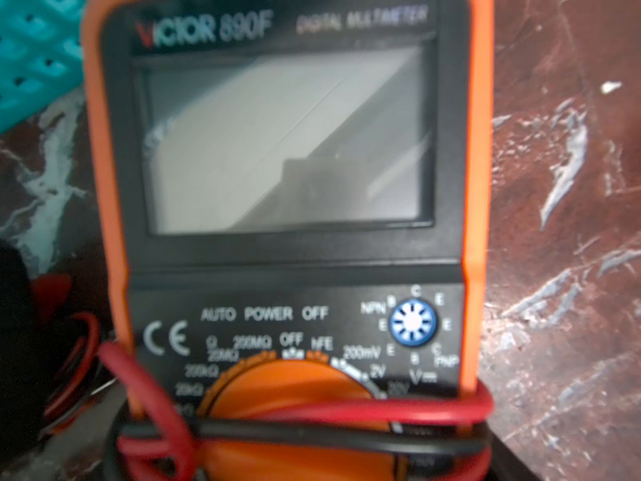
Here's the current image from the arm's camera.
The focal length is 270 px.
The depth of the surface at [13, 390] is sixty-seven millimetres.
The depth of the surface at [85, 211] is one hundred four millimetres.
The depth of the surface at [111, 316] is one hundred four millimetres.
